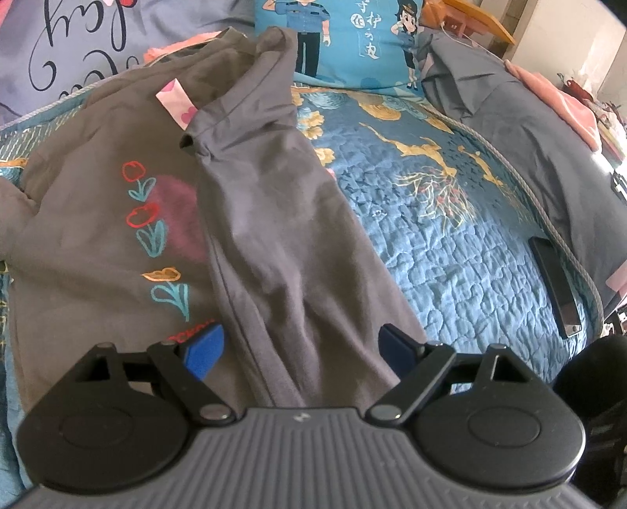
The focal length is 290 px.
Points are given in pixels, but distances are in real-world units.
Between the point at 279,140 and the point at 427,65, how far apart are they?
54.2 centimetres

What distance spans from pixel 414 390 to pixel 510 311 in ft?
0.930

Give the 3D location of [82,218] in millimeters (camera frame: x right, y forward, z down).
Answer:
(-211, 223, -34)

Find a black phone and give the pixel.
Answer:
(556, 290)

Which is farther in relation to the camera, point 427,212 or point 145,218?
point 427,212

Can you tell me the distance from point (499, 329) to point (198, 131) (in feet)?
1.118

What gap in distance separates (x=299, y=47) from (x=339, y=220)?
37.7 cm

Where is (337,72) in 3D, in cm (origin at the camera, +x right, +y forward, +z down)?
(6.7, 45.6, -32.9)

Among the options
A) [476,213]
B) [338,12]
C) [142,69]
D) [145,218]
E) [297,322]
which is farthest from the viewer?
[338,12]

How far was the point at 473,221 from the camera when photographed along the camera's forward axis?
329 millimetres

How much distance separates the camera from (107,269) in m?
0.202

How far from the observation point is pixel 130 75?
0.271 m

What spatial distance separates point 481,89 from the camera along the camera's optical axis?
45.7 cm

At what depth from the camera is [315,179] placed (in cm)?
26.3

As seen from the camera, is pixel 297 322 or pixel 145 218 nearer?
pixel 297 322

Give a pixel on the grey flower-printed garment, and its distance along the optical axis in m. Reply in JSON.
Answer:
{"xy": [282, 243], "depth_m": 0.228}

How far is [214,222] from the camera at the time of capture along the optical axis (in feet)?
0.692

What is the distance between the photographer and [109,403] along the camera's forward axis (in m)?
0.050

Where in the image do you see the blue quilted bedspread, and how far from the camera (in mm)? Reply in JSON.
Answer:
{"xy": [450, 266], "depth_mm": 272}

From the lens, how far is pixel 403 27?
0.464 meters
